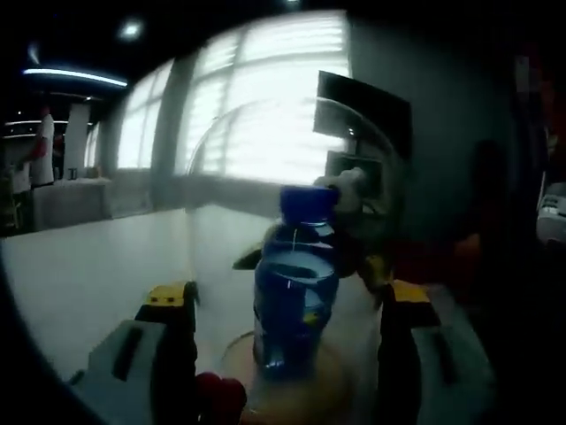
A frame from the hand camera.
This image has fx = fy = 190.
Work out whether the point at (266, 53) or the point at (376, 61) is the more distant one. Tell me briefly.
the point at (266, 53)

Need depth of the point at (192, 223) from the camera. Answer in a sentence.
It's about 76 cm away.

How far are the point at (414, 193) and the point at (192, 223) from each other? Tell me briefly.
Looks like 128 cm.

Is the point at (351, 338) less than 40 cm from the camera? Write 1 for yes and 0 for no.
1

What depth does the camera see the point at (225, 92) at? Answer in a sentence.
The depth is 154 cm.

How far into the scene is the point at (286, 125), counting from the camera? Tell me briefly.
Roughly 135 cm.

